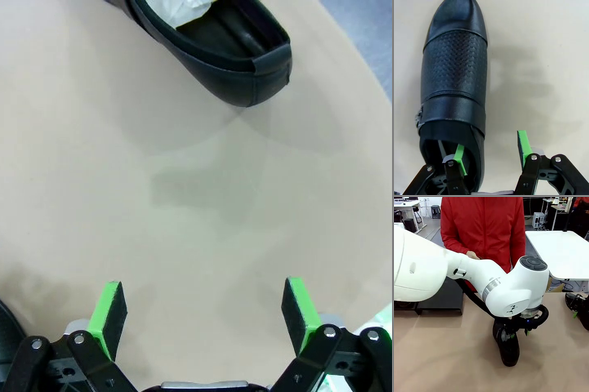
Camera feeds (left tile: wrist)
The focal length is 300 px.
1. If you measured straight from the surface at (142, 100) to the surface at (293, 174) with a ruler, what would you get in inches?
6.0
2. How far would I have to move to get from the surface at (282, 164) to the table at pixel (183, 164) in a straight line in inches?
3.5
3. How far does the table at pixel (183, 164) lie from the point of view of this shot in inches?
10.3
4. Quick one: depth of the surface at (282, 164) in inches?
10.1
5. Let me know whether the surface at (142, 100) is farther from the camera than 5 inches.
Yep.
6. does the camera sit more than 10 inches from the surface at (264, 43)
Nope.
